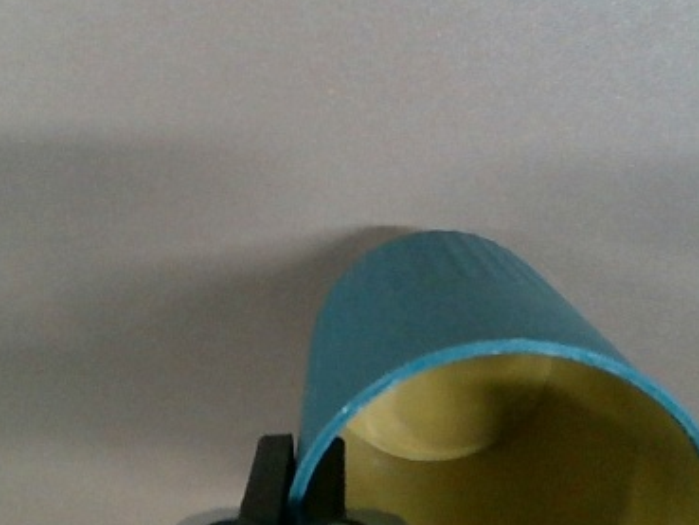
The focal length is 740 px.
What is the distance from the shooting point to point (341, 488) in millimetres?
141

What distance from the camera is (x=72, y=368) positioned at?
0.258m

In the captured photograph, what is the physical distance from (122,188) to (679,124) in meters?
0.180

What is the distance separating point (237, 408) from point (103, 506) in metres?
0.066

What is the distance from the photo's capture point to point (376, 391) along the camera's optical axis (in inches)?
5.14

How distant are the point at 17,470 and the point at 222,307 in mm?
101

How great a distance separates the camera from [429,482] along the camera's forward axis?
8.89 inches

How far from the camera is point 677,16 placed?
0.722 feet

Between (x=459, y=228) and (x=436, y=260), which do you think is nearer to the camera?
(x=436, y=260)

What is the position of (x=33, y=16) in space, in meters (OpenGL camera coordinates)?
(-0.097, 0.076, -0.219)

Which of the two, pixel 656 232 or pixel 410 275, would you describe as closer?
pixel 410 275

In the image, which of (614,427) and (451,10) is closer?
(614,427)

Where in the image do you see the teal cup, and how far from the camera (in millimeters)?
[497,319], 144 millimeters

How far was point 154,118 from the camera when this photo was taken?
0.752 feet

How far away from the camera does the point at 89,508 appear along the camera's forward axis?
0.276 m

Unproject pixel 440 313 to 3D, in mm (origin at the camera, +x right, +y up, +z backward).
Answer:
(19, -10, -151)

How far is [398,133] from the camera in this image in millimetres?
229

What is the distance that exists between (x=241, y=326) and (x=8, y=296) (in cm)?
8.0
